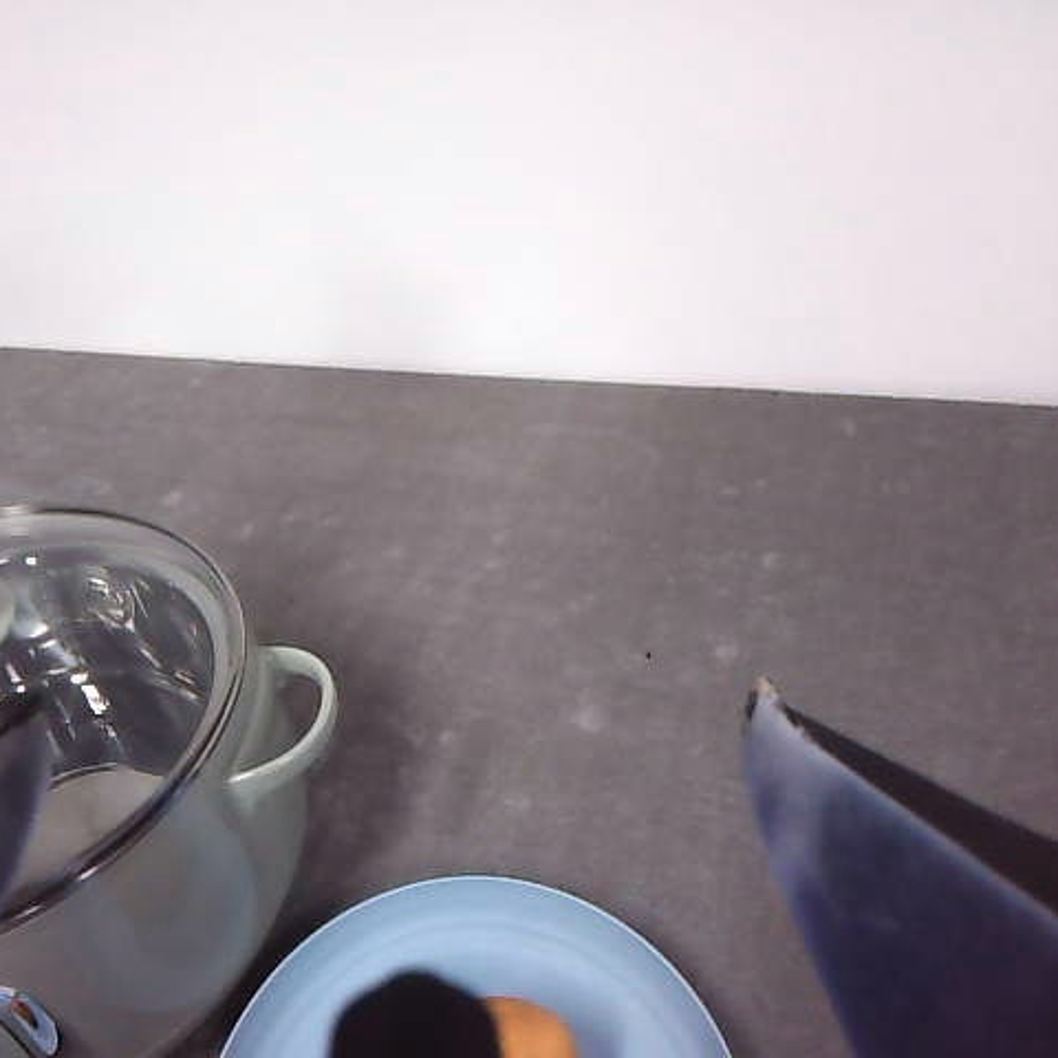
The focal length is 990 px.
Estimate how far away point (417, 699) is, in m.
0.554
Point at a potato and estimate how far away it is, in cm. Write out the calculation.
Location: (527, 1028)
Opposite edges: (497, 1027), (567, 1027)
Apparent span = 567 - 497 = 70 px
Actual span ≈ 2.6 cm
Distance from the camera = focal length · actual span / apparent span = 990 · 2.6 / 70 = 36.8 cm
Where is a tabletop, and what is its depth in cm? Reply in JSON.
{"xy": [605, 571], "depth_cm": 61.4}
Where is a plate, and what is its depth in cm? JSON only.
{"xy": [340, 992], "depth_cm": 41.8}
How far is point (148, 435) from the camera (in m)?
0.816
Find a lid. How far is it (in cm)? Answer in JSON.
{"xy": [93, 664], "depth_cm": 50.3}
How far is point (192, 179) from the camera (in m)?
0.796
